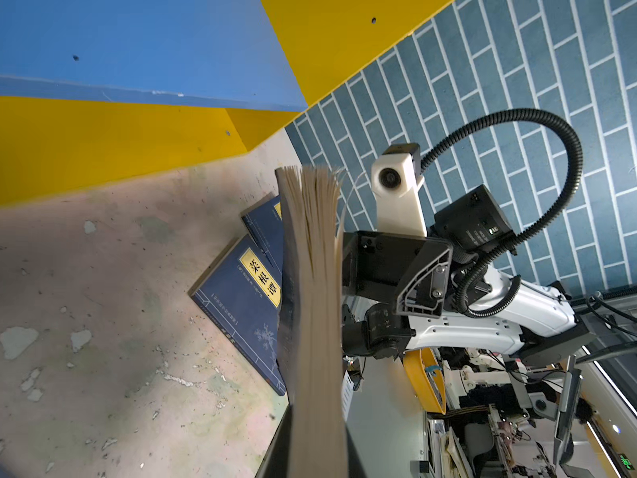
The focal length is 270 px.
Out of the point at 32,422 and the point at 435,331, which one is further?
the point at 435,331

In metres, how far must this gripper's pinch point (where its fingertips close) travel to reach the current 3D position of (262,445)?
0.295

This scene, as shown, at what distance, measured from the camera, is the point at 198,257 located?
0.334 metres

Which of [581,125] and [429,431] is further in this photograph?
[429,431]

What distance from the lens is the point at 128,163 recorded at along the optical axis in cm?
28.8

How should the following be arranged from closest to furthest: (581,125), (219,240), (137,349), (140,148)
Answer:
(137,349) → (140,148) → (219,240) → (581,125)

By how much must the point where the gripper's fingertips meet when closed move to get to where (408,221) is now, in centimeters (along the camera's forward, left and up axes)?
(15.2, -8.3, 7.1)

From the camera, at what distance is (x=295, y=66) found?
42.7 cm

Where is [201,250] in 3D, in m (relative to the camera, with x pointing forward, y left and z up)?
(0.342, 0.152, -0.016)

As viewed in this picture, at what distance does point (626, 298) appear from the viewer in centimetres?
62.8

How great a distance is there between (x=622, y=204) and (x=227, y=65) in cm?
81.0

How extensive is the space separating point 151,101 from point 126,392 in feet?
0.712

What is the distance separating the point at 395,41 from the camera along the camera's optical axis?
38.2 cm

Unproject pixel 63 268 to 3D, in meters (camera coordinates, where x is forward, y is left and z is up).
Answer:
(0.215, 0.211, -0.023)

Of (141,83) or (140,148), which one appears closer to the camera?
(141,83)

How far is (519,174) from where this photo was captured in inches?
25.12

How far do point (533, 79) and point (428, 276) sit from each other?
1.971ft

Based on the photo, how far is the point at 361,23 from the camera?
38.5 cm

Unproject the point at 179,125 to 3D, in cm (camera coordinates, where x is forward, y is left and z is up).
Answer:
(37.1, 19.0, 14.1)

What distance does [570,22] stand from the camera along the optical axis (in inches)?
21.40

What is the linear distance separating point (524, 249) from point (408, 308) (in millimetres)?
641

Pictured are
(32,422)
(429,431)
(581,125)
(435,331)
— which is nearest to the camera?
(32,422)

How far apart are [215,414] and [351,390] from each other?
32.9 centimetres

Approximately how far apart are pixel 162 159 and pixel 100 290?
164 mm

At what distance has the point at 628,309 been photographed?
0.631 meters

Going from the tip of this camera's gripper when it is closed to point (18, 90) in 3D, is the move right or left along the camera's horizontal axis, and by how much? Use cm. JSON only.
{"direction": "left", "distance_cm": 12.5}

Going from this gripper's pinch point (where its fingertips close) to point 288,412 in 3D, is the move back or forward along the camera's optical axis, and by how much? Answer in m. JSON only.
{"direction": "back", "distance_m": 0.019}
